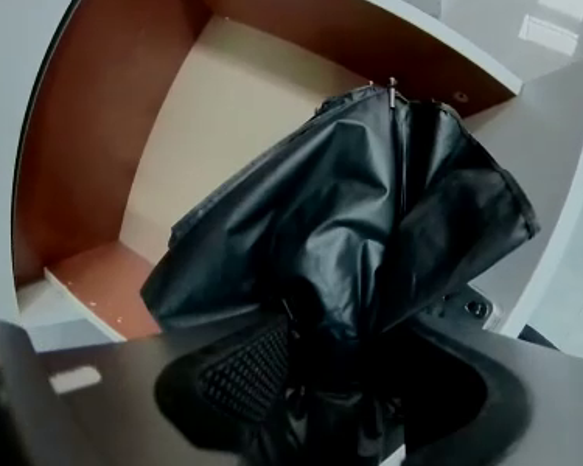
Report the depth value at the spot at pixel (154, 160). Give it in cm.

Roughly 24.3 centimeters

Which one is more in the foreground, the spot at pixel (372, 291) or the spot at pixel (154, 213)?

The spot at pixel (372, 291)

Q: distance between the spot at pixel (154, 160) and the spot at pixel (154, 213) (cm)?

Roughly 5.7 centimeters

Find the depth of the spot at pixel (510, 125). Give it in cm.

Roughly 10.6 centimeters

How much depth separates the spot at pixel (476, 56) from the spot at pixel (156, 28) (cm)?

Roughly 5.9 centimeters

Estimate the distance from the camera to the spot at pixel (383, 31). Give it in cm.

Roughly 12.5 centimeters

How far from the spot at pixel (156, 28) is the spot at pixel (372, 291) (cm)?

Roughly 26.9 centimeters

